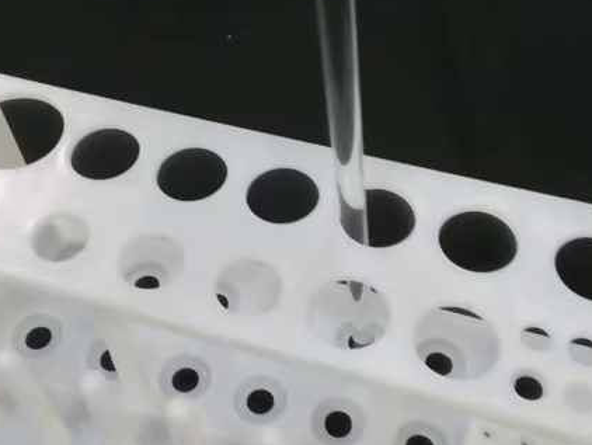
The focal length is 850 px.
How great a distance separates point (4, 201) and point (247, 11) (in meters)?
0.202

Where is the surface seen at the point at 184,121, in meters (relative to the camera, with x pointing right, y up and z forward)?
(-0.035, 0.032, 0.267)

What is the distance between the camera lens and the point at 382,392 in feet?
0.729

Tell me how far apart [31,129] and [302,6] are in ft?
0.580

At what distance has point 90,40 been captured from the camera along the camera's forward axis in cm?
40.7

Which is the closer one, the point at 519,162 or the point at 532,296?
the point at 532,296

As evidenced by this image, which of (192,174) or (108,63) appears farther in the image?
(108,63)

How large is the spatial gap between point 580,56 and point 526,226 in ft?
0.600

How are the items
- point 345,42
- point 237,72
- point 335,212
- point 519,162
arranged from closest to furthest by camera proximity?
point 345,42, point 335,212, point 519,162, point 237,72

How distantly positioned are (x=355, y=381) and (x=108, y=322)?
0.236 feet

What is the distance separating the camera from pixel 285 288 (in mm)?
234

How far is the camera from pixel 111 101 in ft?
0.890

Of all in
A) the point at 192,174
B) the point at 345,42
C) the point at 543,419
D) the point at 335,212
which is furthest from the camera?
the point at 192,174

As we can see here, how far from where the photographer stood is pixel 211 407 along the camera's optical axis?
0.300m

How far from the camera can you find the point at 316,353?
22.2 centimetres

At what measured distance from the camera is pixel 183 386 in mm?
308

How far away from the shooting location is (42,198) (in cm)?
25.0

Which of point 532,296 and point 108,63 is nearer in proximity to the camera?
point 532,296

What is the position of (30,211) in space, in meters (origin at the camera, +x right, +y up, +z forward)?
(-0.078, 0.003, 0.248)

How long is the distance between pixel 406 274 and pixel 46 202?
0.106 meters

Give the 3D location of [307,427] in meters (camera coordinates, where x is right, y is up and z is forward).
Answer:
(0.004, -0.071, 0.296)

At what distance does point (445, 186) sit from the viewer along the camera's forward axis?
9.91 inches

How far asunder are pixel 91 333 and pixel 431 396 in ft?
0.484
